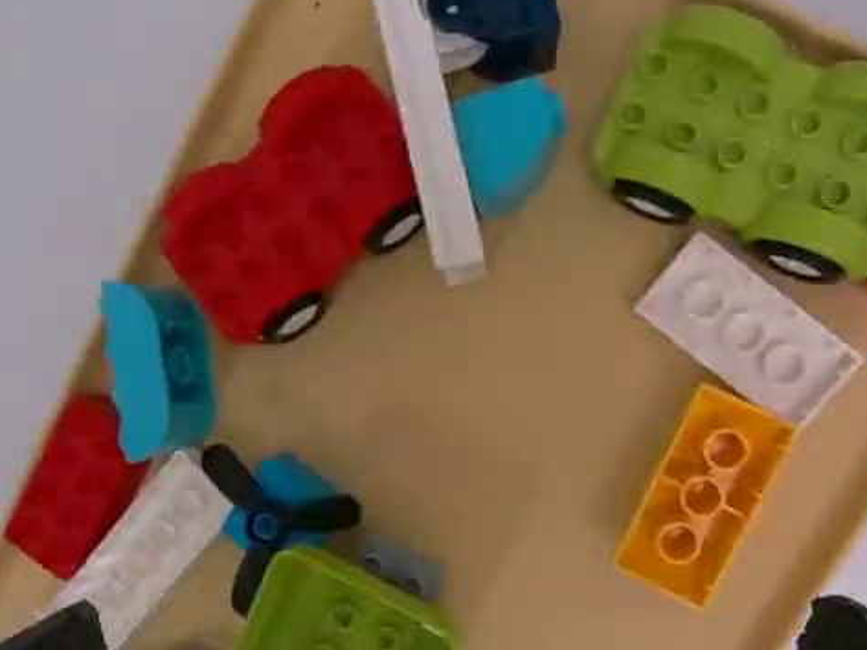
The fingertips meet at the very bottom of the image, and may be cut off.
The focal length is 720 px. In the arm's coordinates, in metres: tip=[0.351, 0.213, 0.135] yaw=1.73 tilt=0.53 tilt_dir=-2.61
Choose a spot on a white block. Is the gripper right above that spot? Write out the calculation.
White block: at (408, 37)
Where the gripper would land: (553, 490)
Offset right in the picture ≈ -0.038 m
Offset up in the picture ≈ 0.142 m
Picture right, in the arm's axes = (cos(yaw), sin(yaw)) = (cos(1.73), sin(1.73)) = (-0.159, 0.987)
Picture up, in the arm's axes = (-sin(yaw), cos(yaw)) = (-0.987, -0.159)
Move = offset right × picture right + offset up × picture up = -0.038 × (-0.159, 0.987) + 0.142 × (-0.987, -0.159) = (-0.134, -0.060) m
New position = tip + move = (0.351, 0.213) + (-0.134, -0.060) = (0.217, 0.153) m
Length of the move = √((-0.134)² + (-0.060)²) = 0.147 m
Lined up (within 0.02 m)? 0.147 ≥ 0.02, so no
